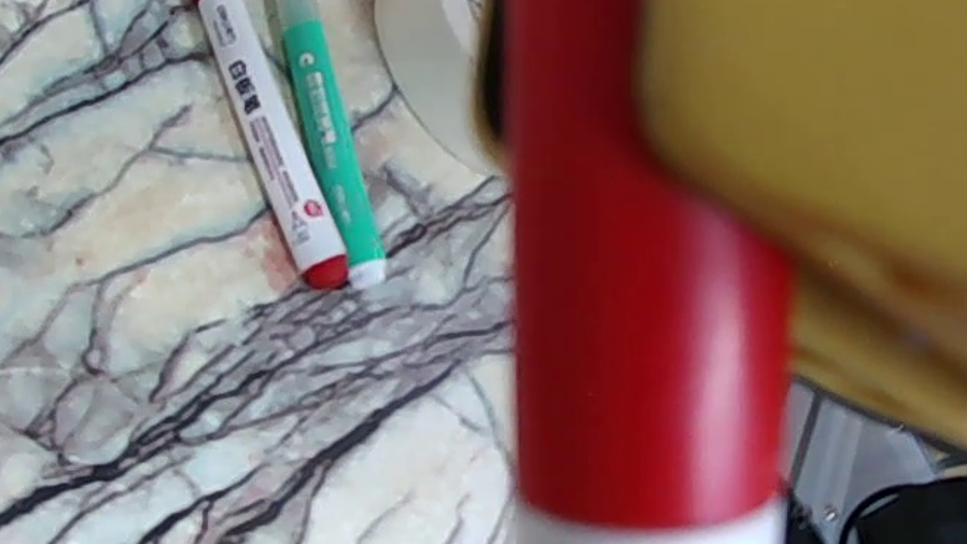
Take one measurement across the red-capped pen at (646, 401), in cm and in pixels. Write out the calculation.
Physical span ~ 1.4 cm
Opposite edges: (516, 403), (786, 400)
Span in pixels = sqrt((786 - 516)**2 + (403 - 400)**2) = 270 px
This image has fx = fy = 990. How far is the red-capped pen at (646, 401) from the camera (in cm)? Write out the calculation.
Distance from the camera = focal length * physical span / span in pixels = 990 * 1.4 / 270 = 5.1 cm
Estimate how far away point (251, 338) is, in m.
0.277
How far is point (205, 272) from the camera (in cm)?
27.4
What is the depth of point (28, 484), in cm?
20.0
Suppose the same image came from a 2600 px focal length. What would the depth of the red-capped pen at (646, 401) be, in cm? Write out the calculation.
Distance from the camera = focal length * physical span / span in pixels = 2600 * 1.4 / 270 = 13.5 cm
